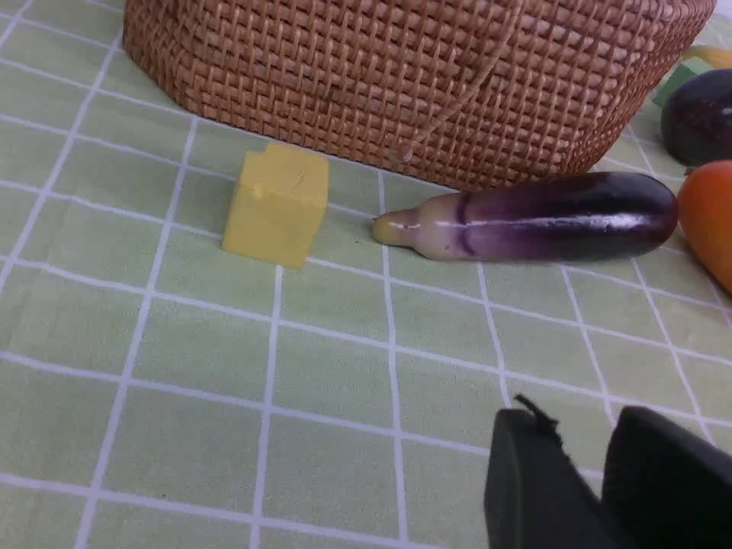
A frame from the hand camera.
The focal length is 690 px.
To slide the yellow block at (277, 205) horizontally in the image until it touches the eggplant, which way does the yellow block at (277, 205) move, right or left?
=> right
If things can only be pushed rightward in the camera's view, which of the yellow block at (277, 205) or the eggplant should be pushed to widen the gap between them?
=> the eggplant
